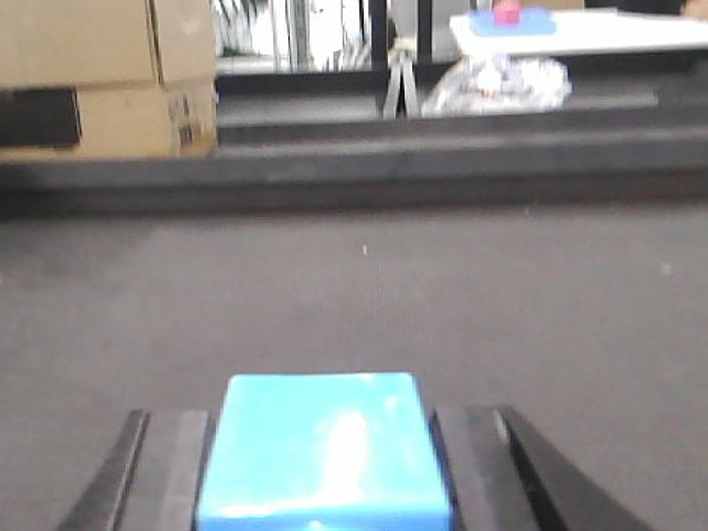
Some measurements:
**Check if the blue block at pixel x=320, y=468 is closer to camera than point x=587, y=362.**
Yes.

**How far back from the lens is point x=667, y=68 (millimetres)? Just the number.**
1696

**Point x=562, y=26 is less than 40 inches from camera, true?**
No.

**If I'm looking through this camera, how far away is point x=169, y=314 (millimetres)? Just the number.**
713

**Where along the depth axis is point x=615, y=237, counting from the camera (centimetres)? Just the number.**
81.5

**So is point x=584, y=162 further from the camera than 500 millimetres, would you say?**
Yes.

